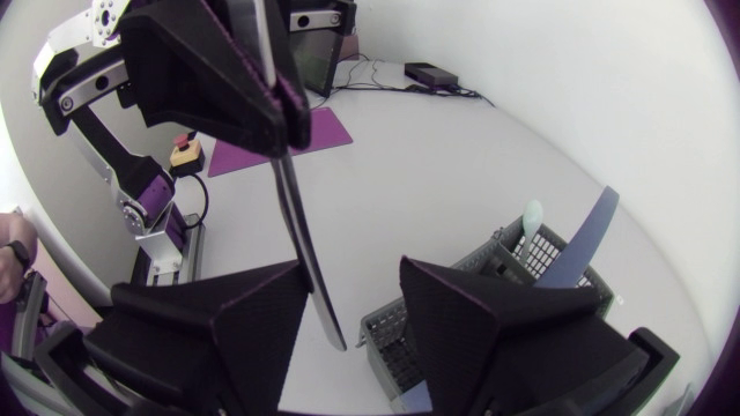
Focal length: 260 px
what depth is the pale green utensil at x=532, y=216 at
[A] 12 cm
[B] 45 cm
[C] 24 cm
[C]
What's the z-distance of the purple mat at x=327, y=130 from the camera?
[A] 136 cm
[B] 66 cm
[B]
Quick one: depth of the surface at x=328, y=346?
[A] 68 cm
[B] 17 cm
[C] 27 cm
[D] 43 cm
[C]
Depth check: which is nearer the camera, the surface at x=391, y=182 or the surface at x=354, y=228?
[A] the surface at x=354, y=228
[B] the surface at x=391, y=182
[A]
